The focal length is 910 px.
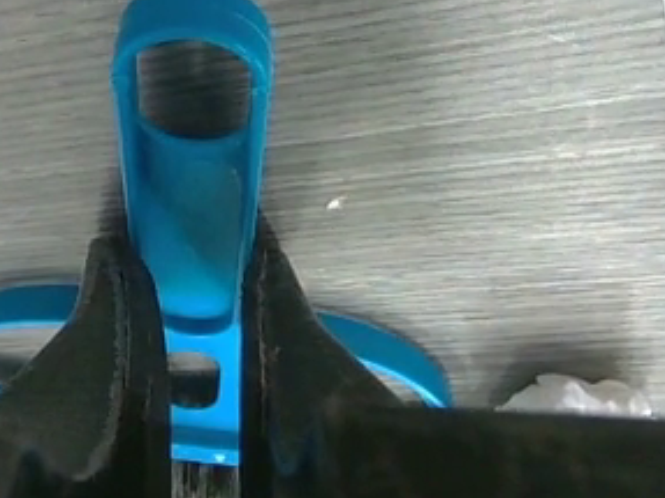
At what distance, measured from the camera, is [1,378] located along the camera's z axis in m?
0.187

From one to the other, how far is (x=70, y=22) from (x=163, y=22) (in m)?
0.016

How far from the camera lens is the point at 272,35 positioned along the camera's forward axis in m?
0.109

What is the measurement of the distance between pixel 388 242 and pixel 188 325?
3.4 centimetres

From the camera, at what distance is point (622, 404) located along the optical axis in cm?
17.3

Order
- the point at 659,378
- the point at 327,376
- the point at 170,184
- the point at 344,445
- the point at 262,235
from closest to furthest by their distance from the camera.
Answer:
1. the point at 344,445
2. the point at 327,376
3. the point at 170,184
4. the point at 262,235
5. the point at 659,378

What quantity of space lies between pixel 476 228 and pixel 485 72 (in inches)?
1.32

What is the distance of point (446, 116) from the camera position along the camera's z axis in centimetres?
12.1

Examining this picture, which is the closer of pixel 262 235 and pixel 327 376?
pixel 327 376

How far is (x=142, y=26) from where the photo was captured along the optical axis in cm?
10.0

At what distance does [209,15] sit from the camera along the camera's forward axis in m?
0.100

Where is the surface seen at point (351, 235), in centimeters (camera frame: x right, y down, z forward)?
(0.3, -0.2, 14.4)

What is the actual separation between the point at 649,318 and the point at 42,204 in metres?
0.102

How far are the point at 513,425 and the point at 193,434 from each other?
14.2 cm

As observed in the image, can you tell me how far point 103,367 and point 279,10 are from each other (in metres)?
0.046

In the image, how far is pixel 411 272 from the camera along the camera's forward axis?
0.501ft

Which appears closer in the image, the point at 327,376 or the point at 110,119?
the point at 327,376

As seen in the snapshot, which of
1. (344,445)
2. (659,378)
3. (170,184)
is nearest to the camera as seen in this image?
(344,445)

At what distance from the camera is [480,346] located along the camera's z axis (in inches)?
6.77

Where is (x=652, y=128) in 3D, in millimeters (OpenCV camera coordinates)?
(41, -16, 121)

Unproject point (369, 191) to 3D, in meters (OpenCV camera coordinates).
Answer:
(0.005, -0.009, 0.134)

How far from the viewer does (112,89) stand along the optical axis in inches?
4.20

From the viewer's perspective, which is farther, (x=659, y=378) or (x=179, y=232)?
(x=659, y=378)
